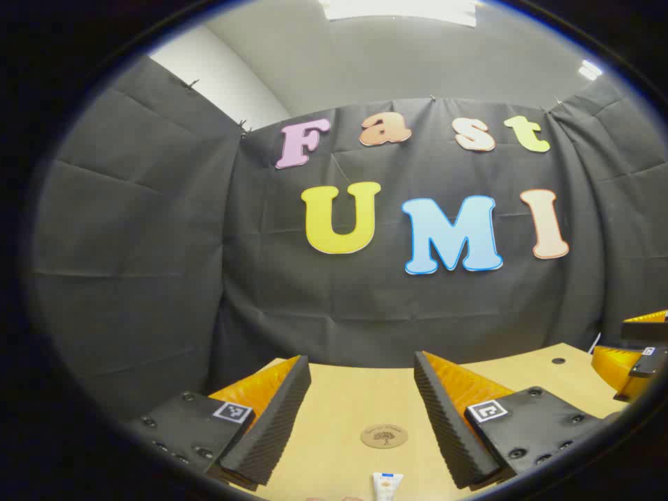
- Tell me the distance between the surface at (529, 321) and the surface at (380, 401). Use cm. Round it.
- 78 centimeters
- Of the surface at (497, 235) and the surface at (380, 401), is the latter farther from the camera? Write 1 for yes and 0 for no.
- 0
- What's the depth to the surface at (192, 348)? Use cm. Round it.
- 81 centimeters
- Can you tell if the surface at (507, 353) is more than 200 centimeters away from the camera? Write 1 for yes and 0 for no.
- 0
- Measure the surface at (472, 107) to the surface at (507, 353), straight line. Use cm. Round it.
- 157 centimeters
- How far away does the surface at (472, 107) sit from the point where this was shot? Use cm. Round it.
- 88 centimeters
